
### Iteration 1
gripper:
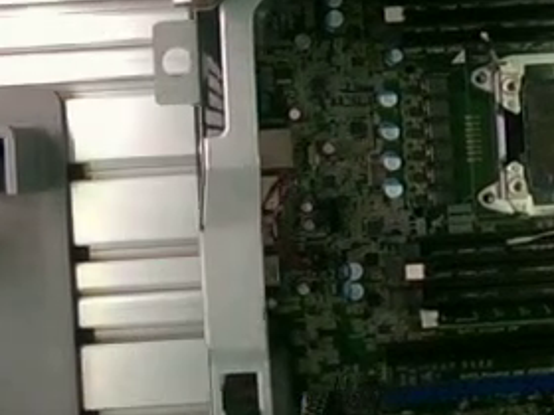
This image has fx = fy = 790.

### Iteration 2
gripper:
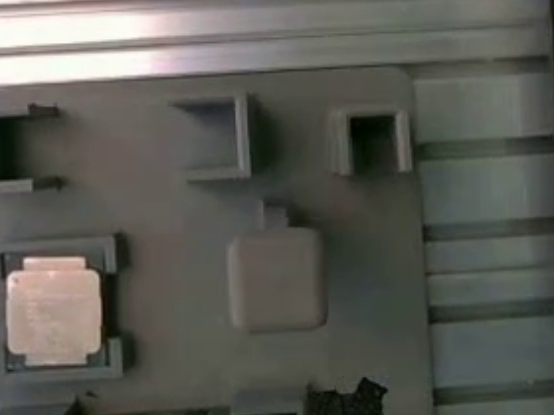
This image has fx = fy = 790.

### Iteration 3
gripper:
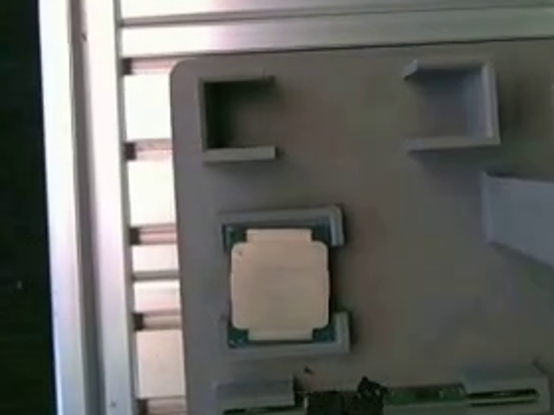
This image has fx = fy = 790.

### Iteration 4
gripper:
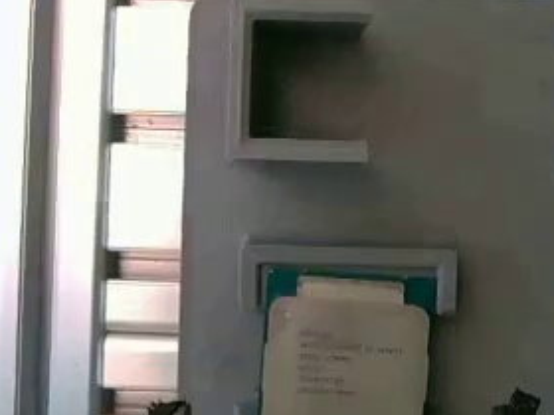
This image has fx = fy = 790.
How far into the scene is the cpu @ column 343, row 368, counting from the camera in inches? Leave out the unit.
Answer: 8.4
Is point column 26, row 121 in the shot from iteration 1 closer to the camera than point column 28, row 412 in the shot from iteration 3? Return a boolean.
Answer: True
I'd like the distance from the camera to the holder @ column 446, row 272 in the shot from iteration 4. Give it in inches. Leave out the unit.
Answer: 8.4
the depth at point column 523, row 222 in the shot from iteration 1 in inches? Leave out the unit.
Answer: 14.3
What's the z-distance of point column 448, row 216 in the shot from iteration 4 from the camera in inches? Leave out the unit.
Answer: 8.8
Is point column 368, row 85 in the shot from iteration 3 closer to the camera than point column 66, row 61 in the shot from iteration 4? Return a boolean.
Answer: False
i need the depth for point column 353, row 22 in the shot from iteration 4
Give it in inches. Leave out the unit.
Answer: 7.4
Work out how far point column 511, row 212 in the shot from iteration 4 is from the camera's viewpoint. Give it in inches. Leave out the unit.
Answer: 8.8
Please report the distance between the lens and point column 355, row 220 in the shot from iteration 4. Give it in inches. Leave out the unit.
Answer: 8.8
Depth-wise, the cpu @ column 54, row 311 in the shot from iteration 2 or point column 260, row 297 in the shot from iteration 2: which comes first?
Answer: point column 260, row 297 in the shot from iteration 2
